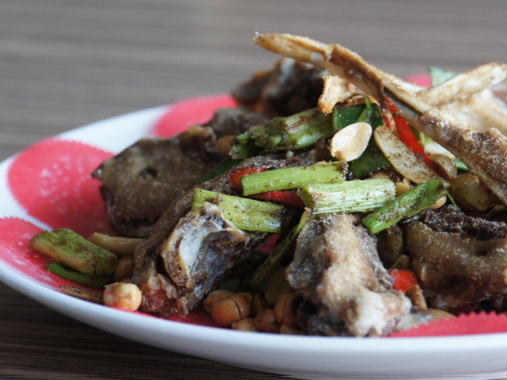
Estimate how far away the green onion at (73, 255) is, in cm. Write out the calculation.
Opposite edges: (38, 233), (113, 273)
Physical size ≈ 2.6 cm
Apparent size = √((113 − 38)² + (273 − 233)²) = 85 px
Focal length ≈ 3030 px
Depth = focal length × physical size / apparent size = 3030 × 2.6 / 85 = 92.7 cm
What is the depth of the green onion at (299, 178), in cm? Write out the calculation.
Opposite edges: (241, 185), (345, 170)
Physical size ≈ 3.3 cm
Apparent size = √((345 − 241)² + (185 − 170)²) = 105 px
Depth = focal length × physical size / apparent size = 3030 × 3.3 / 105 = 95.2 cm
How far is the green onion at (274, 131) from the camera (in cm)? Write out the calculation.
Opposite edges: (231, 147), (332, 123)
Physical size ≈ 3.4 cm
Apparent size = √((332 − 231)² + (147 − 123)²) = 104 px
Depth = focal length × physical size / apparent size = 3030 × 3.4 / 104 = 99.1 cm
